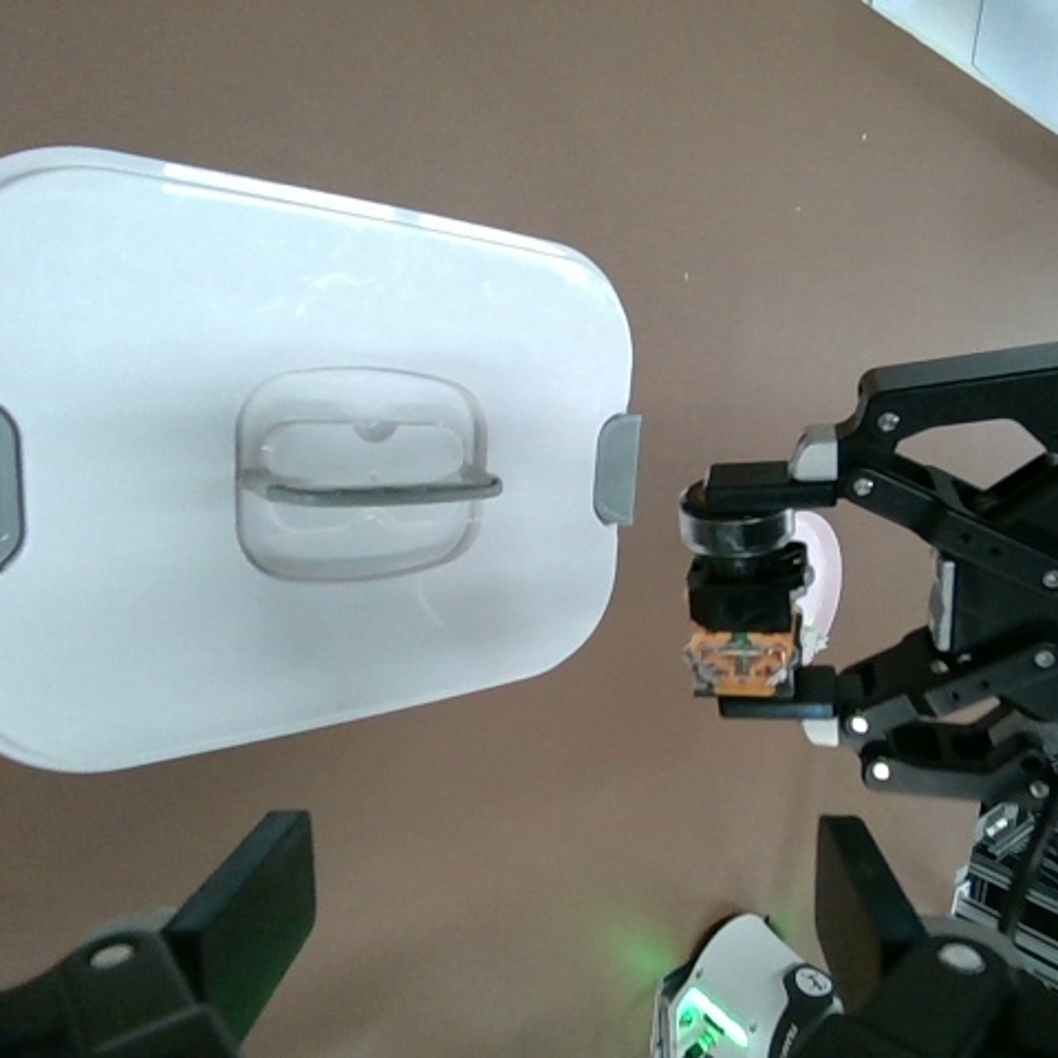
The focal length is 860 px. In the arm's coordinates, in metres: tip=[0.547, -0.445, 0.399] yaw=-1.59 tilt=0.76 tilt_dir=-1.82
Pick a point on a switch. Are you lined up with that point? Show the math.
Switch: at (741, 657)
Going straight down, the gripper lands at: (173, 592)
Gap right in the image ≈ 0.119 m
Gap up in the image ≈ -0.007 m
Image right, in the arm's axes = (cos(yaw), sin(yaw)) = (cos(-1.59), sin(-1.59)) = (-0.019, -1.000)
Image up, in the arm's axes = (-sin(yaw), cos(yaw)) = (1.000, -0.019)
Move = gap right × image right + gap up × image up = 0.119 × (-0.019, -1.000) + (-0.007) × (1.000, -0.019) = (-0.009, -0.119) m
Target = tip + move = (0.547, -0.445) + (-0.009, -0.119) = (0.538, -0.564) m
Length of the move = √((-0.009)² + (-0.119)²) = 0.119 m
Lined up (within 0.02 m)? 0.119 ≥ 0.02, so no
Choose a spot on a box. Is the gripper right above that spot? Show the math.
Box: at (261, 245)
Going straight down, the gripper lands at: (173, 592)
Gap right in the image ≈ 0.049 m
Gap up in the image ≈ 0.134 m
Image right, in the arm's axes = (cos(yaw), sin(yaw)) = (cos(-1.59), sin(-1.59)) = (-0.019, -1.000)
Image up, in the arm's axes = (-sin(yaw), cos(yaw)) = (1.000, -0.019)
Move = gap right × image right + gap up × image up = 0.049 × (-0.019, -1.000) + 0.134 × (1.000, -0.019) = (0.133, -0.052) m
Target = tip + move = (0.547, -0.445) + (0.133, -0.052) = (0.680, -0.497) m
Length of the move = √(0.133² + (-0.052)²) = 0.143 m
Lined up (within 0.02 m)? 0.143 ≥ 0.02, so no
